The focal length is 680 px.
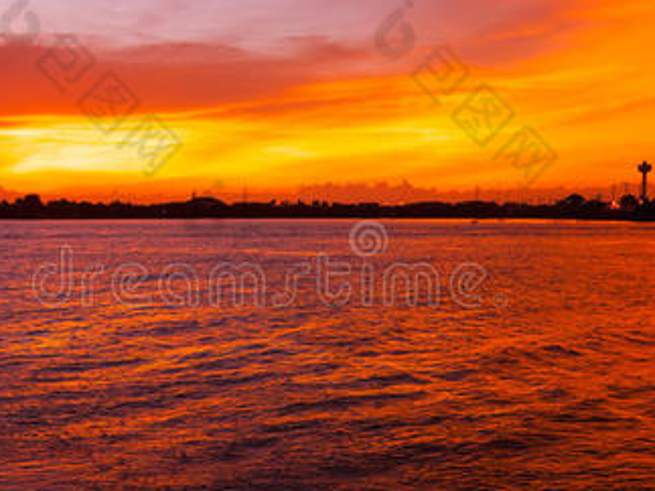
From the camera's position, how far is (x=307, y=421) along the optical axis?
17.6m

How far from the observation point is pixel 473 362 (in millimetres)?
26272

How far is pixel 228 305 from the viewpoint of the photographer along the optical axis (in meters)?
44.3

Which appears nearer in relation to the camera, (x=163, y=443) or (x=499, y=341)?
(x=163, y=443)

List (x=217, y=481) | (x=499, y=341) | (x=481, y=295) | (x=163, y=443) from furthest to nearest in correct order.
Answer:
(x=481, y=295), (x=499, y=341), (x=163, y=443), (x=217, y=481)

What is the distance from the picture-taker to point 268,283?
6362cm

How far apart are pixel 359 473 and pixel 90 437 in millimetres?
6582

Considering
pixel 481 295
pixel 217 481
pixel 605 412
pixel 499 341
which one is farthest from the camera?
pixel 481 295

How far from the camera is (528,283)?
6491cm

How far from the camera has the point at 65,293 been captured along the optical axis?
52539 millimetres

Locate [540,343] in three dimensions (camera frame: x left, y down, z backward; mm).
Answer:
(-9392, 4429, -31209)

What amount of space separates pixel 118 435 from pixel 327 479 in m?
5.61

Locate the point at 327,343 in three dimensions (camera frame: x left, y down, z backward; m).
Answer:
(0.05, 4.40, -30.28)

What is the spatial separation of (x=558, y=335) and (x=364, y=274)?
4328 cm

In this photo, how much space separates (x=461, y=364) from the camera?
25.8m

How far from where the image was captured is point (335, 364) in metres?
25.6

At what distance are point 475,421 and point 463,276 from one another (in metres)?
55.7

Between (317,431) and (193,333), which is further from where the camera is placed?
(193,333)

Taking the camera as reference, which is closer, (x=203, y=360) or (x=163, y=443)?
(x=163, y=443)

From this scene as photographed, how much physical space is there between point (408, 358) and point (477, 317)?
13.8 m

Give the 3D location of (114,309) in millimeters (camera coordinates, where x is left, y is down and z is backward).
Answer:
(13397, 4054, -41783)

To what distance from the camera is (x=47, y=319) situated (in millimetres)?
37179

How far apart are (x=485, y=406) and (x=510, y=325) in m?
18.1
